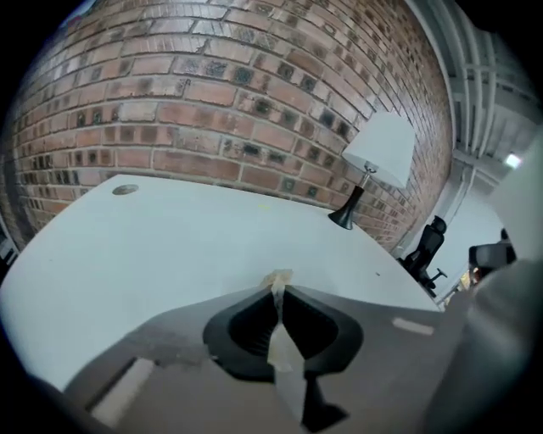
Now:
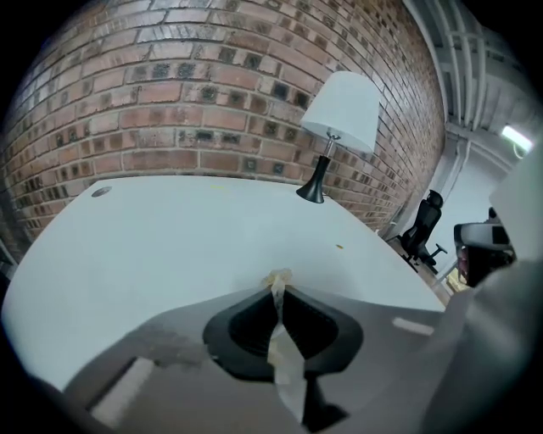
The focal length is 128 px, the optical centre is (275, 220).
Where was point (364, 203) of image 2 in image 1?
[376, 227]
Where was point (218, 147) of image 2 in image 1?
[262, 164]
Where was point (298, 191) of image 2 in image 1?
[330, 216]
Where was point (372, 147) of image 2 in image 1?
[404, 184]
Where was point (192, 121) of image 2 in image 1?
[241, 132]
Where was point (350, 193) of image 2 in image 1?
[366, 218]
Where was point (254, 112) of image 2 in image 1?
[302, 135]
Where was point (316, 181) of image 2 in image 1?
[348, 209]
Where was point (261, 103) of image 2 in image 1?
[310, 128]
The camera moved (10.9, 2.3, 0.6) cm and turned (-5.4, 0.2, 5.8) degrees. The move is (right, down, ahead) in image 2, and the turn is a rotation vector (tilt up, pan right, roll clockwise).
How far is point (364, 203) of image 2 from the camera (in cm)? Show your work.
Same point in image 1: (376, 227)
Lens distortion: too large to triangulate
Depth ~ 79.7 cm
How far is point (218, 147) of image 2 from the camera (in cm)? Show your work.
Same point in image 1: (262, 164)
Lens distortion: too large to triangulate
Depth ~ 32.3 cm
